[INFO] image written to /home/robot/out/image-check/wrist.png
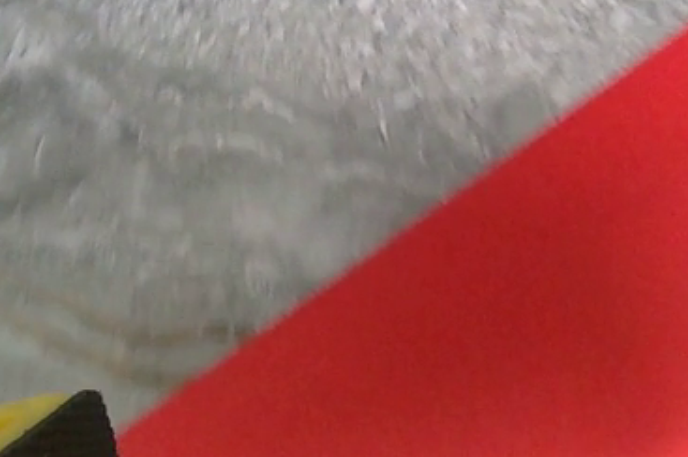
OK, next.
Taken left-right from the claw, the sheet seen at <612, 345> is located 1 inch right.
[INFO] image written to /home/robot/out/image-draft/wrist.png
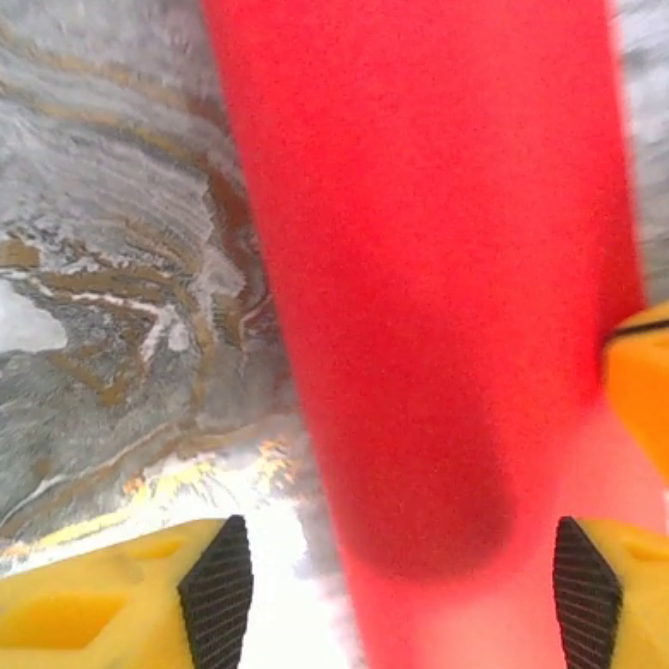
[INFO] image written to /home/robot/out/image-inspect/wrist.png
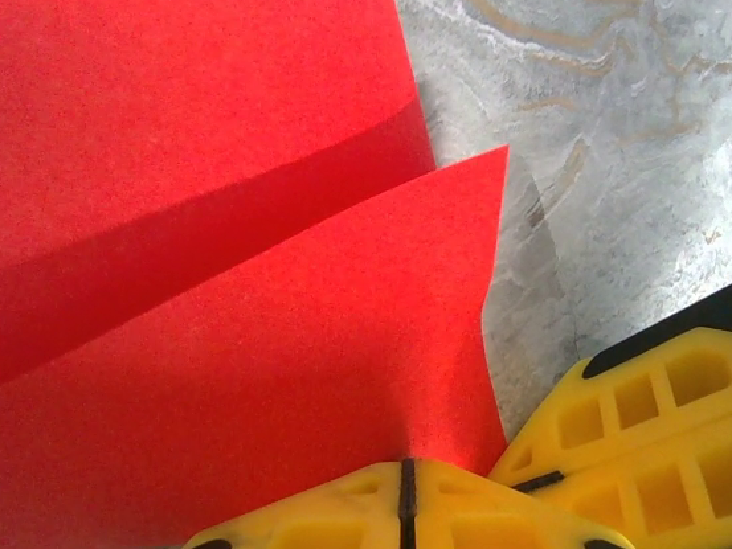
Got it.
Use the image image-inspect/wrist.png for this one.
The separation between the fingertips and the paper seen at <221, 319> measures 2 inches.
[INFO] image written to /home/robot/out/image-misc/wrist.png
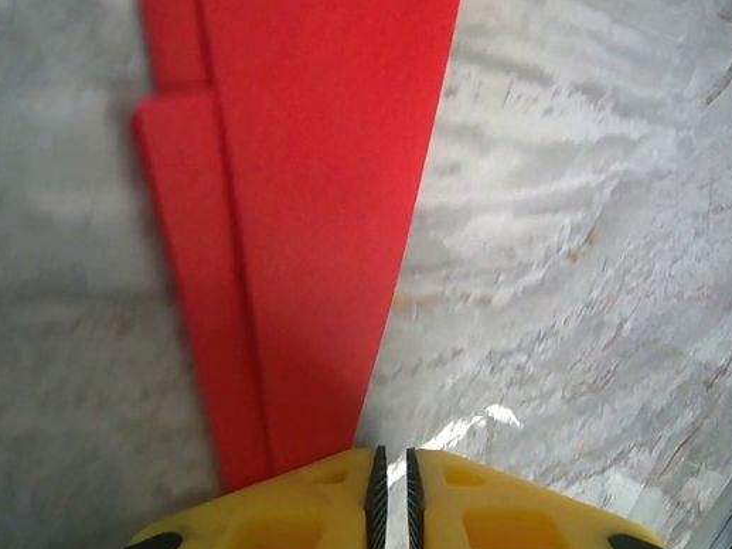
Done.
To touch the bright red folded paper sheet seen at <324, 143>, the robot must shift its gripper 0 inches left, 2 inches up and 0 inches forward.
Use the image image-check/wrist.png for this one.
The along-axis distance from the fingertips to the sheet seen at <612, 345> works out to 1 inch.
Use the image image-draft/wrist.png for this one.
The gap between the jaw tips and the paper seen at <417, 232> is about 2 inches.
